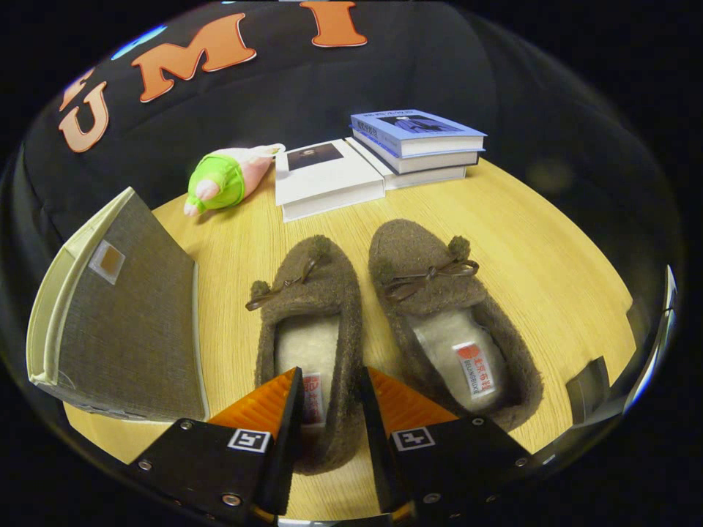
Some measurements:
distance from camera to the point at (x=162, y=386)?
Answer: 4.8 in.
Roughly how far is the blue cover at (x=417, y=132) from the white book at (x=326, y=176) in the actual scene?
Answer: 6.7 in.
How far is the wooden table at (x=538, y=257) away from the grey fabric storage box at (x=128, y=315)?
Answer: 16.9 in.
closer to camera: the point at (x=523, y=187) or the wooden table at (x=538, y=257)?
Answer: The wooden table at (x=538, y=257).
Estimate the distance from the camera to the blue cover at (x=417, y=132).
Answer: 12.0 in.
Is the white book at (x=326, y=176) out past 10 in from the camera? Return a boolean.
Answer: True
